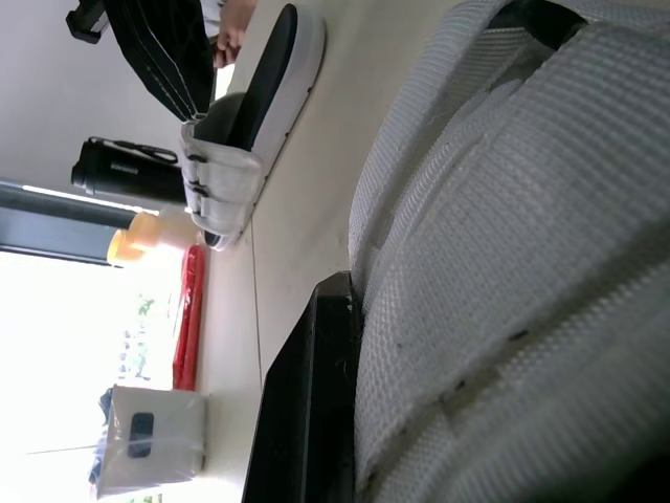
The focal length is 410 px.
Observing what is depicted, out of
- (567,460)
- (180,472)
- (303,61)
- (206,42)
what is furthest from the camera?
(180,472)

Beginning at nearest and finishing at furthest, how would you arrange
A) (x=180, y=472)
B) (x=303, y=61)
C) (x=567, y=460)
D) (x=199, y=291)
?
1. (x=567, y=460)
2. (x=303, y=61)
3. (x=180, y=472)
4. (x=199, y=291)

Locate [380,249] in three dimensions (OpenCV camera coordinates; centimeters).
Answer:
(0.8, 0.0, 7.4)

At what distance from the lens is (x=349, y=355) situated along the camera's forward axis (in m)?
0.062

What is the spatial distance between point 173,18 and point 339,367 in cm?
15.0

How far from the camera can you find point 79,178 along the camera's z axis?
0.637 m

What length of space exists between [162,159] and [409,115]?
2.216ft

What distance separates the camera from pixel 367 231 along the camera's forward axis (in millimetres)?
77

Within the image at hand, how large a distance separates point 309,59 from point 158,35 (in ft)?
0.573

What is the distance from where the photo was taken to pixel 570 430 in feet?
0.164

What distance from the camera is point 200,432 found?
0.426 metres

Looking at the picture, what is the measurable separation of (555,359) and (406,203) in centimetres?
3.2

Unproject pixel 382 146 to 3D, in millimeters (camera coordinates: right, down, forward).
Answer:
(9, -20, 78)

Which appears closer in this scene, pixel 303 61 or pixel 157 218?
pixel 303 61

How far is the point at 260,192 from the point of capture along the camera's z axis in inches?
14.89

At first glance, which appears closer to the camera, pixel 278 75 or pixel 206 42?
pixel 206 42

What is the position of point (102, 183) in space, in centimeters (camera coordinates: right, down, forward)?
(-37.0, -10.6, 64.5)

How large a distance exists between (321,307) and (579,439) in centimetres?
3.9

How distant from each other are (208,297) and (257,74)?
0.893ft

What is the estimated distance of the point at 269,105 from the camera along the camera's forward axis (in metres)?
0.323

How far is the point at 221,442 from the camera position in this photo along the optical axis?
0.373 m

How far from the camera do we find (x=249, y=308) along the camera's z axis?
36.4 centimetres

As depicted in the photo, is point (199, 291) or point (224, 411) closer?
point (224, 411)
